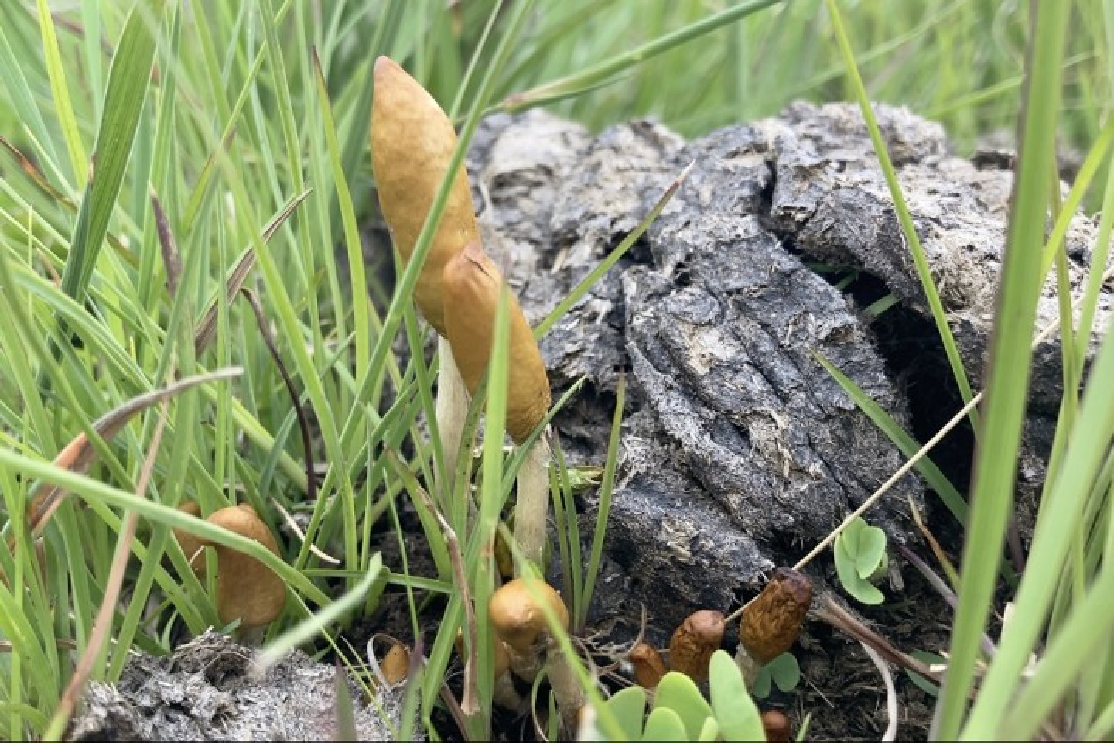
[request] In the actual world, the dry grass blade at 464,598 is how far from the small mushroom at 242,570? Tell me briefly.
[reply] Looks like 4.6 cm.
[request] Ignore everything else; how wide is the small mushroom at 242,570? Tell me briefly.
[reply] I'd put it at 1.4 cm.
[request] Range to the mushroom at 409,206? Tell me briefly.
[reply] I'd say 23.4 cm.
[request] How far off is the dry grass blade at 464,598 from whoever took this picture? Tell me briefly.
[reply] The camera is 23.3 cm from the dry grass blade at 464,598.
